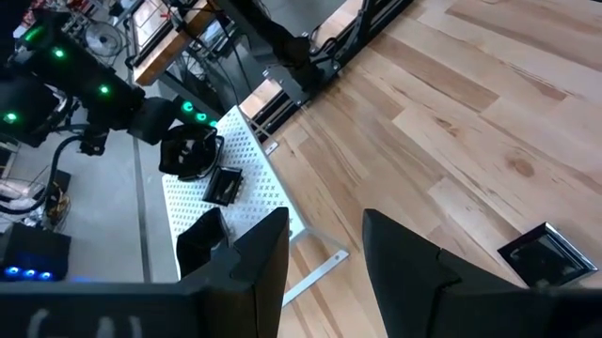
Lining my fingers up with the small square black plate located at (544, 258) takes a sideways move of 0.259 metres to the right.
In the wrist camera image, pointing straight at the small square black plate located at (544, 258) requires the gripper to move down.
